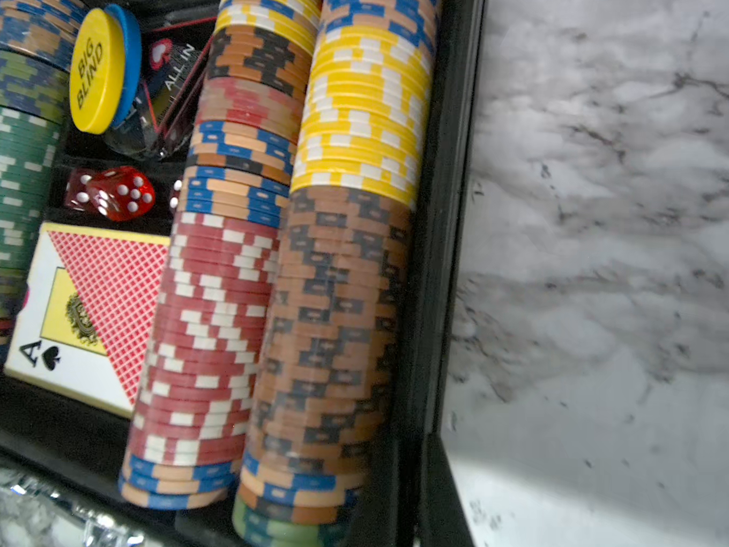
> I need to know if the point at (210, 130) is closer than 9cm to the camera.
no
> Which has the larger depth value, the point at (676, 220) or the point at (144, 443)?
the point at (144, 443)
> Camera-to-point at (38, 91) range in cm?
about 20.3cm
